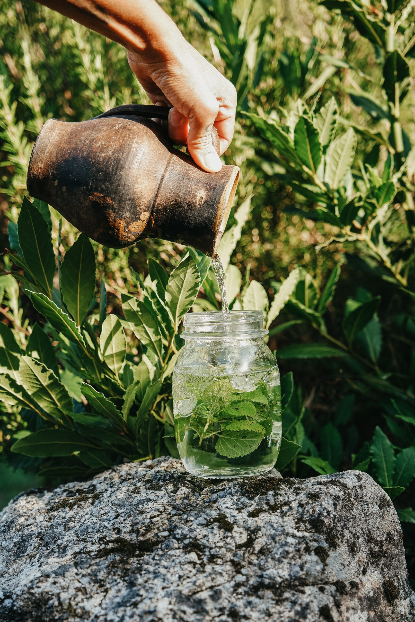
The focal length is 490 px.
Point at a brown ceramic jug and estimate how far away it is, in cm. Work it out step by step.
Location: (130, 181)
Opposite edges: (33, 148), (227, 213)
Size in pixels = √((227 − 33)² + (213 − 148)²) = 205 px
True size ≈ 15.7 cm
Depth = focal length × true size ÷ size in pixels = 490 × 15.7 ÷ 205 = 37.5 cm
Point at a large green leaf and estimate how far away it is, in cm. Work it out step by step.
Location: (36, 245)
Opposite edges: (25, 196), (51, 297)
Size in pixels = √((51 − 25)² + (297 − 196)²) = 104 px
True size ≈ 8.9 cm
Depth = focal length × true size ÷ size in pixels = 490 × 8.9 ÷ 104 = 41.9 cm
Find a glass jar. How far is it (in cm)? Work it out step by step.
Location: (226, 395)
Opposite edges: (220, 311), (230, 476)
Size in pixels = √((230 − 220)² + (476 − 311)²) = 165 px
True size ≈ 13.2 cm
Depth = focal length × true size ÷ size in pixels = 490 × 13.2 ÷ 165 = 39.2 cm
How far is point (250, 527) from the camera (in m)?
0.335
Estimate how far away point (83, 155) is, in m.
0.366
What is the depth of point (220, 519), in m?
0.343
